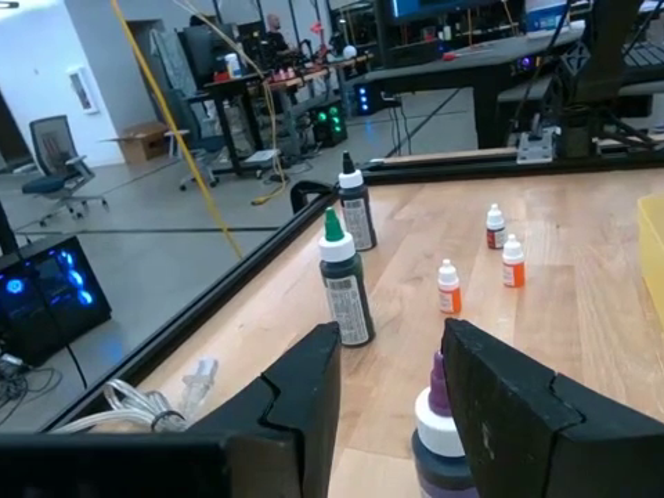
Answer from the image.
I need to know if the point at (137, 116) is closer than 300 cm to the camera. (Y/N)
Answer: N
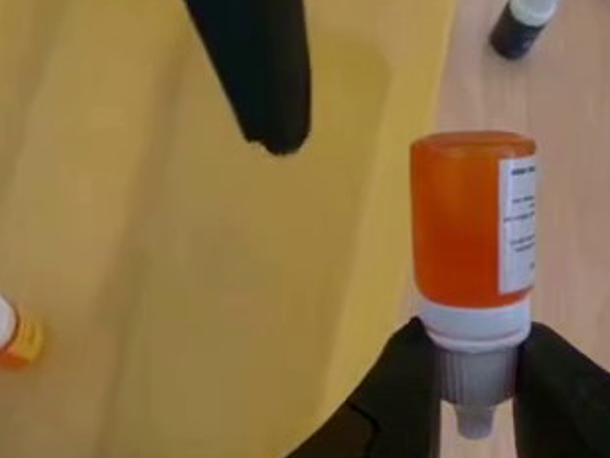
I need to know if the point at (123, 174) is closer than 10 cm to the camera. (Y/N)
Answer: N
